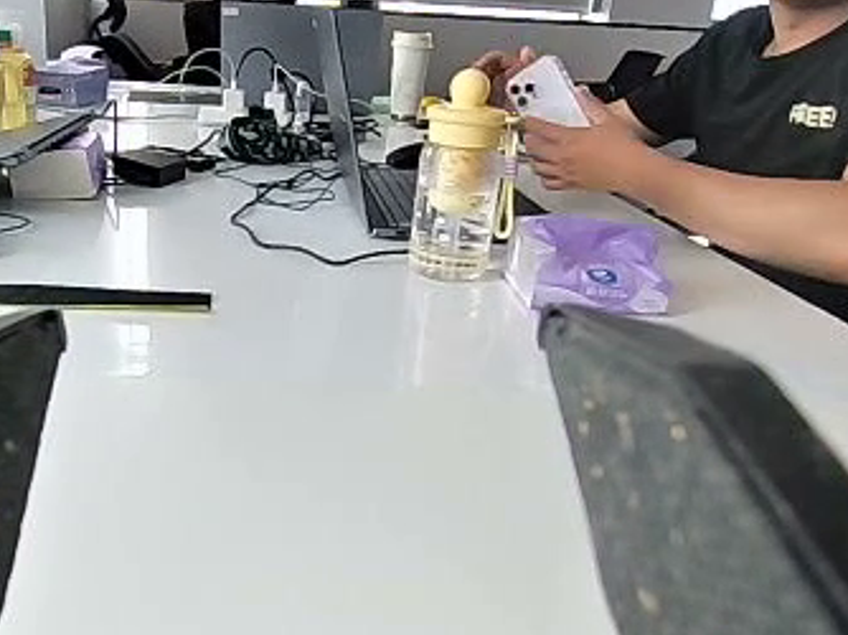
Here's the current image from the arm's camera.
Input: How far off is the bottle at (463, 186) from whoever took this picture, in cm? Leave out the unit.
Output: 68.8
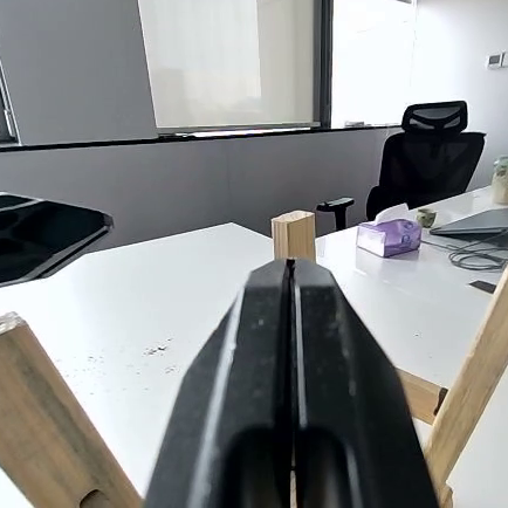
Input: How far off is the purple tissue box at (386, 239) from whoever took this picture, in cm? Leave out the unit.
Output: 75.0
